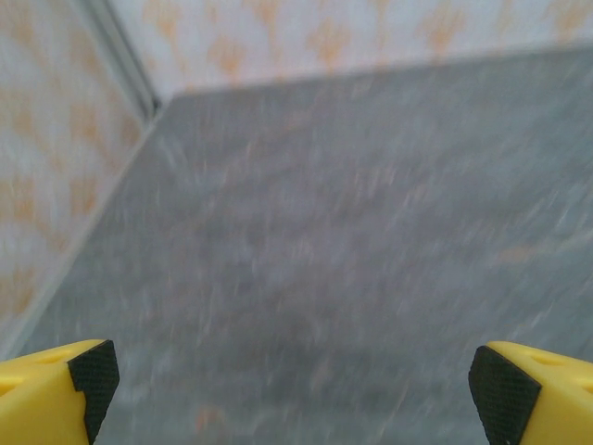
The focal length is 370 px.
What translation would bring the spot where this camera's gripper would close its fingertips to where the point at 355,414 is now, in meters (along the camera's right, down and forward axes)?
(0.036, 0.078, 0.119)

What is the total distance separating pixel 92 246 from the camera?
1.162ft

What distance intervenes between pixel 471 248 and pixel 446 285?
3.9 centimetres

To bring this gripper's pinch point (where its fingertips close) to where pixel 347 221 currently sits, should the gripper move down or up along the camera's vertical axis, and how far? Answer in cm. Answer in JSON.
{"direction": "up", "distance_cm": 3.7}

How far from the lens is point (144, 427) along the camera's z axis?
23.0 centimetres

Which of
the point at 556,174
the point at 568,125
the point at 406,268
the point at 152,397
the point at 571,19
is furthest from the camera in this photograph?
the point at 571,19

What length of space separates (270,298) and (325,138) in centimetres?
20.0

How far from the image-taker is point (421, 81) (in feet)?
1.437

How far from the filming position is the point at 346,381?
226 millimetres

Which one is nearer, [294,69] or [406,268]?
[406,268]

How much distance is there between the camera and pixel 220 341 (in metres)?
0.260

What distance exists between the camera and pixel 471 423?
19.9cm

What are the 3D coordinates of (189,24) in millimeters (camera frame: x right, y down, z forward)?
(-138, -267, 486)

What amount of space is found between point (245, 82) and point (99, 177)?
9.37 inches

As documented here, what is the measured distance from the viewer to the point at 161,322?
0.921 ft

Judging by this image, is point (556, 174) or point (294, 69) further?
point (294, 69)

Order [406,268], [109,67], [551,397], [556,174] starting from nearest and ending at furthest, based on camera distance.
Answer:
[551,397]
[406,268]
[556,174]
[109,67]

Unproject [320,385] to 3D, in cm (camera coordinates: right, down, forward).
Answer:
(1.8, 10.1, 22.8)

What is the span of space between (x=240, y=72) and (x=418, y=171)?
31.8 centimetres

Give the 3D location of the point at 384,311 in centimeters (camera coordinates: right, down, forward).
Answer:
(6.4, 6.1, 25.2)

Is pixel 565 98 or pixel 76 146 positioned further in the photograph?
pixel 76 146

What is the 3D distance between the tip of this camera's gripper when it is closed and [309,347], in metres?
0.160

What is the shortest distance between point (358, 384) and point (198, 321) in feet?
0.411

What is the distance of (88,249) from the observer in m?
0.352

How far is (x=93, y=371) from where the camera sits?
3.29 inches

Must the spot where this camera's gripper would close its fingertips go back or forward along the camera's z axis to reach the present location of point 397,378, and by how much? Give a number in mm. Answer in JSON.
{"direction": "forward", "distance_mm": 128}

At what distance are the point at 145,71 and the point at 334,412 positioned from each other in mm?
529
